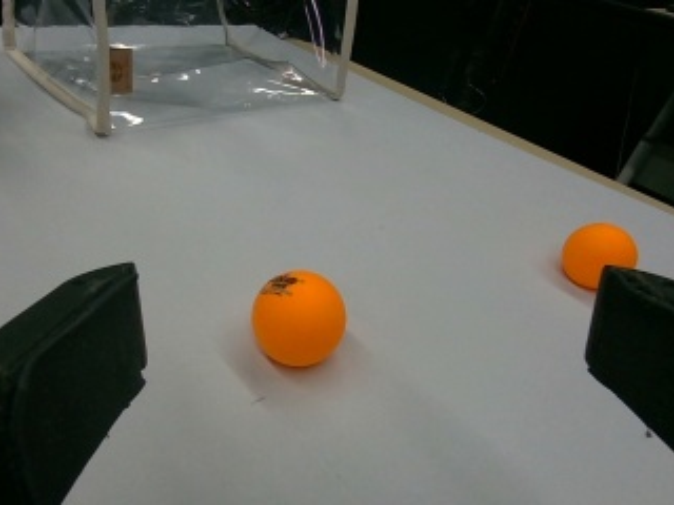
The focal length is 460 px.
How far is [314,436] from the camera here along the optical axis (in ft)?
0.572

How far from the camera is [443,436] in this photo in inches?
7.28

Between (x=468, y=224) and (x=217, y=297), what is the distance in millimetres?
186

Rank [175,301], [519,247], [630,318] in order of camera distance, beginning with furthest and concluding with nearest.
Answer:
[519,247] > [175,301] > [630,318]

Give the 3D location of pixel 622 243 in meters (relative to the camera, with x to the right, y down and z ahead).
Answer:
(0.165, -0.005, 0.267)

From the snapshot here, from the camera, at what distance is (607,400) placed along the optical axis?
8.49 inches

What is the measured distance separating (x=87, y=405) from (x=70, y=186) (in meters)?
0.250

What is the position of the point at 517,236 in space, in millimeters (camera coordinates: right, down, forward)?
(125, -11, 321)

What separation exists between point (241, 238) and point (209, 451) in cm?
12.9

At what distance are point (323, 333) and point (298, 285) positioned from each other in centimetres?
2.1

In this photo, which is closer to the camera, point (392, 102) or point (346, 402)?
point (346, 402)

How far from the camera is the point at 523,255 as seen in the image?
11.91 inches

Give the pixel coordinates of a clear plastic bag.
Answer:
[173, 57]

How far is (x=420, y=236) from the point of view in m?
0.299

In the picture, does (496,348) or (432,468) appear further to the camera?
(496,348)

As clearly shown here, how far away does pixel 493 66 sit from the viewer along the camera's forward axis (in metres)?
1.924

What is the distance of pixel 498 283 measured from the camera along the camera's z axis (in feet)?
0.898

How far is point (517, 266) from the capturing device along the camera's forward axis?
0.291m
